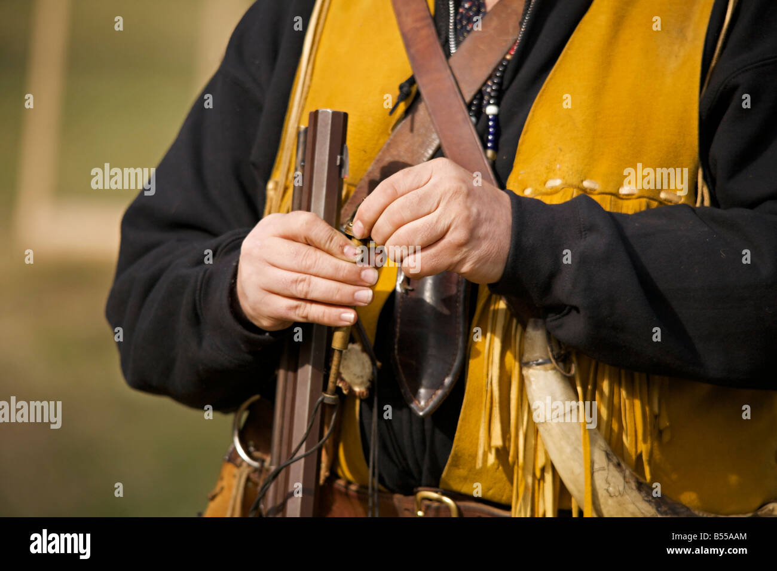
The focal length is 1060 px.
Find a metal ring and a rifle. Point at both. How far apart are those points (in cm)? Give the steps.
Metal ring: at (237, 433), depth ≈ 92.2 cm
Rifle: at (314, 345), depth ≈ 83.5 cm
Gap across the image ≈ 11.0 cm
Depth gap = 92.2 - 83.5 = 8.7 cm
Total distance = sqrt(gap across the image^2 + depth gap^2) = sqrt(11.0^2 + 8.7^2) = 14.0 cm
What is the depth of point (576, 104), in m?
0.817
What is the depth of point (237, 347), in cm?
83.7
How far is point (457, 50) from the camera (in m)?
0.852
